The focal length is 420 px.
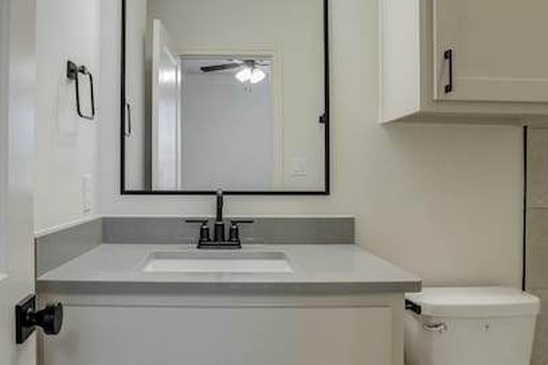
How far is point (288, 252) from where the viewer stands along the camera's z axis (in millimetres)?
1421

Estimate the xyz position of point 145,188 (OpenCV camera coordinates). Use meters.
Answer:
(-0.48, 0.02, 1.52)

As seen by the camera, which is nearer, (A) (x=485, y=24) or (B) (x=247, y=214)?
(A) (x=485, y=24)

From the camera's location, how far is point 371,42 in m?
1.61

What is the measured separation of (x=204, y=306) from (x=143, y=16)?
43.1 inches

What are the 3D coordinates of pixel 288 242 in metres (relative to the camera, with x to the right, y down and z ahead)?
(0.04, 0.22, 1.55)

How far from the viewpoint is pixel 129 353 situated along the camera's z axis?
3.22ft

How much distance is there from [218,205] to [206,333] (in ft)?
1.78

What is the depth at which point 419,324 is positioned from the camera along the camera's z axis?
139cm

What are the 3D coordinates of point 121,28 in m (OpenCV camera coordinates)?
(-0.57, -0.57, 1.51)

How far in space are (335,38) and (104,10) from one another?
0.87m

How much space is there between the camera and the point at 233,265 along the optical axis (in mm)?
1382

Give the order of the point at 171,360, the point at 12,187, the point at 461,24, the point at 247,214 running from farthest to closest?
1. the point at 247,214
2. the point at 461,24
3. the point at 171,360
4. the point at 12,187

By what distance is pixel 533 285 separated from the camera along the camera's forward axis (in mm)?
1675

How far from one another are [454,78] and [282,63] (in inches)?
22.6

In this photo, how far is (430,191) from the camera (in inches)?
65.1

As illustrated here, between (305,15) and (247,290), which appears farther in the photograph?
(305,15)

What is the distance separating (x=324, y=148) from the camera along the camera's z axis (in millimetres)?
1592

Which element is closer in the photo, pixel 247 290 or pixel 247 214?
pixel 247 290

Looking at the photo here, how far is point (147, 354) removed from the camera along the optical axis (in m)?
0.99

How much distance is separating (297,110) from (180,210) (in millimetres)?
569

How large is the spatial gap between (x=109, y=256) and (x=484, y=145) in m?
1.39

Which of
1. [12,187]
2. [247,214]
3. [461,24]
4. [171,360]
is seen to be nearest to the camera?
[12,187]
